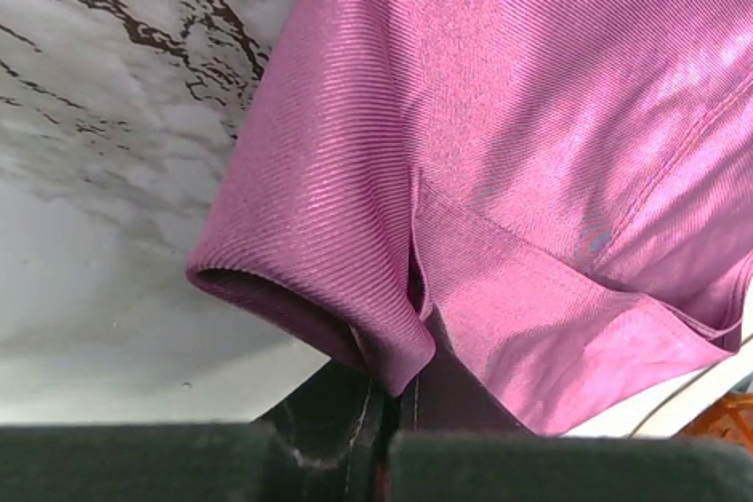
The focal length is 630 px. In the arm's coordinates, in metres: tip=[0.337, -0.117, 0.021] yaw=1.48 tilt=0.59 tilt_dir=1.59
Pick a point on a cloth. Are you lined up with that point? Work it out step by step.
Cloth: at (572, 71)
Where the gripper would land: (393, 300)
Gap right in the image ≈ 0.045 m
Gap up in the image ≈ 0.049 m
Image right, in the arm's axes = (cos(yaw), sin(yaw)) = (cos(1.48), sin(1.48)) = (0.091, 0.996)
Image up, in the arm's axes = (-sin(yaw), cos(yaw)) = (-0.996, 0.091)
Move = gap right · image right + gap up · image up = 0.045 · (0.091, 0.996) + 0.049 · (-0.996, 0.091) = (-0.045, 0.049) m
Target = tip + move = (0.337, -0.117) + (-0.045, 0.049) = (0.292, -0.068) m
Distance to move = √((-0.045)² + 0.049²) = 0.067 m
Lined up (within 0.02 m)? 0.067 ≥ 0.02, so no
